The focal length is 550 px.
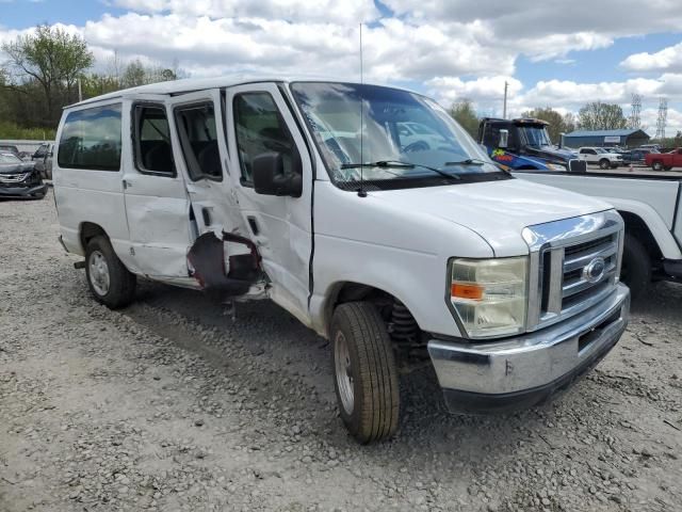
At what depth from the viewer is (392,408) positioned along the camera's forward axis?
124 inches

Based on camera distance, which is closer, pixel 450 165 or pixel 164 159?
pixel 450 165

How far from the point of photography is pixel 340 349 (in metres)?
3.47

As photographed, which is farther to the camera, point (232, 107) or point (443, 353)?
point (232, 107)

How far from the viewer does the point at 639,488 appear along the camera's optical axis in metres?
2.95

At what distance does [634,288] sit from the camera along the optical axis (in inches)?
221

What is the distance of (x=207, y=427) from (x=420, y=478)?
55.4 inches

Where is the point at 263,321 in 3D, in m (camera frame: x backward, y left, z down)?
(-5.41, 0.75, 0.64)

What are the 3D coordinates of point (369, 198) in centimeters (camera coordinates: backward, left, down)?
(-315, -16, -32)

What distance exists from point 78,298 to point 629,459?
575 cm

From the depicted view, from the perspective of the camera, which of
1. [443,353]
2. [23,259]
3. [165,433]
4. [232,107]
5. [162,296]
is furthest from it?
[23,259]

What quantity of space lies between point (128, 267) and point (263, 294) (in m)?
2.07

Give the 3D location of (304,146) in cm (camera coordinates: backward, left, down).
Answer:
(-351, 23, -69)

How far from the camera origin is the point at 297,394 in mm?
4016

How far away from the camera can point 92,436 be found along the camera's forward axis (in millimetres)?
3465

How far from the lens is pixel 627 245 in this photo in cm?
557

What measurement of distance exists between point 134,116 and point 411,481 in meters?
4.12

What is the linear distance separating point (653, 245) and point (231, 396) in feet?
14.3

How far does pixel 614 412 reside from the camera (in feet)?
12.3

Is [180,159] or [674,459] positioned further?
[180,159]

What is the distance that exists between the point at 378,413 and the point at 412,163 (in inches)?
62.7

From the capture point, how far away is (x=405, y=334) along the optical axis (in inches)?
131

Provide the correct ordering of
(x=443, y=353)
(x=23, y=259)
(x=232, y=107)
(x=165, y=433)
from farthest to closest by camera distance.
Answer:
(x=23, y=259)
(x=232, y=107)
(x=165, y=433)
(x=443, y=353)
